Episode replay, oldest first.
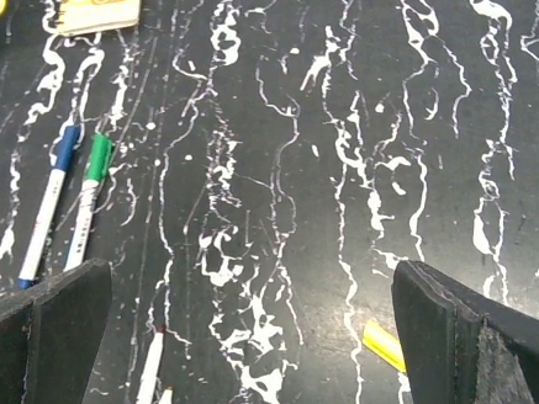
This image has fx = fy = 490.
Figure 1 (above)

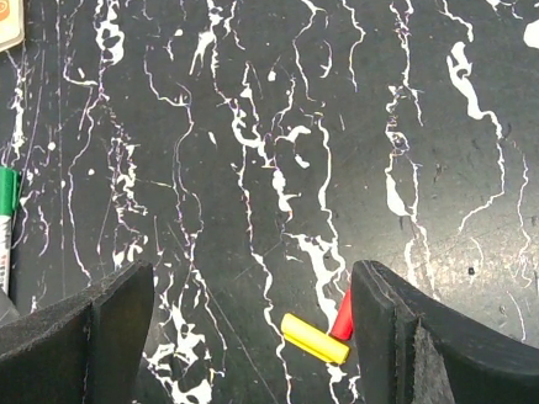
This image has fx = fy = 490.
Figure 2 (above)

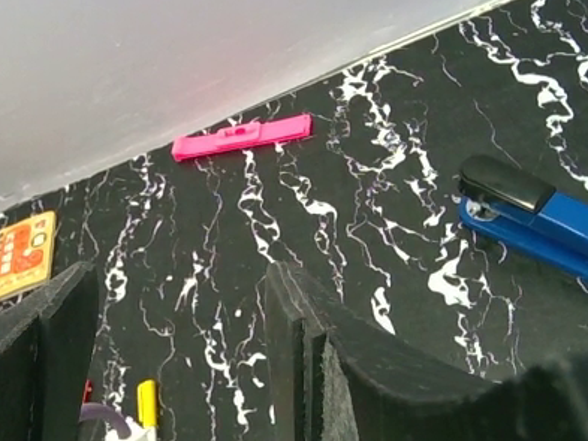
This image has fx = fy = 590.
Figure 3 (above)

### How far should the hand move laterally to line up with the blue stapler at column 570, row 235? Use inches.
The TCP must translate sideways to align with the blue stapler at column 570, row 235, by 9.6 in to the right.

